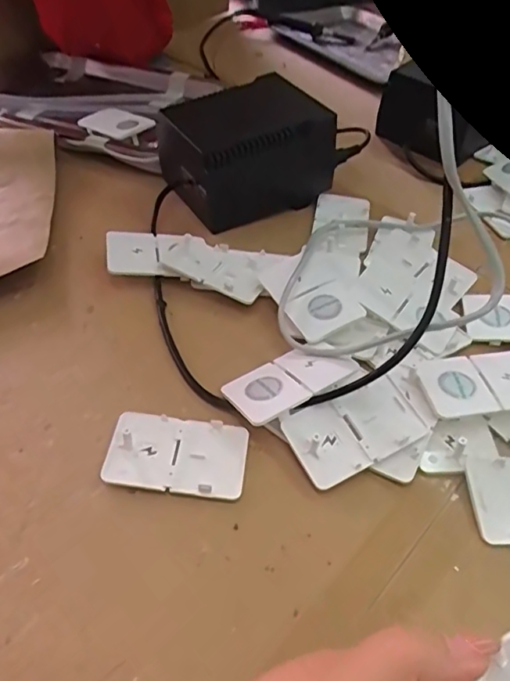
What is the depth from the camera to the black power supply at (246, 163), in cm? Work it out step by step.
Edge pixels: (162, 176), (336, 118)
Physical span across the view ≈ 17.9 cm
Span in pixels = √((336 - 162)² + (176 - 118)²) = 183 px
Focal length ≈ 550 px
Distance from the camera = focal length · physical span / span in pixels = 550 · 17.9 / 183 = 53.8 cm
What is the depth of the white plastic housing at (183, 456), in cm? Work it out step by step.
Edge pixels: (109, 445), (245, 464)
Physical span across the view ≈ 8.8 cm
Span in pixels = √((245 - 109)² + (464 - 445)²) = 137 px
Distance from the camera = focal length · physical span / span in pixels = 550 · 8.8 / 137 = 35.3 cm
